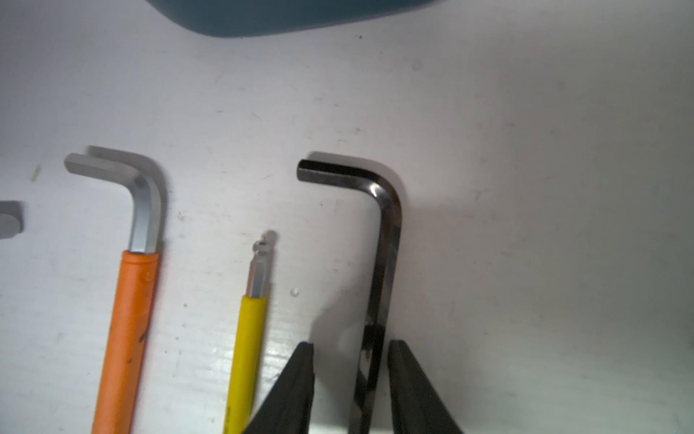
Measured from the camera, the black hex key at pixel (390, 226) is 8.3 cm away.
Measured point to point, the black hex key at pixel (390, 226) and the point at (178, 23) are 9.8 cm apart.
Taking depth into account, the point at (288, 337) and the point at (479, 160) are 8.7 cm apart.
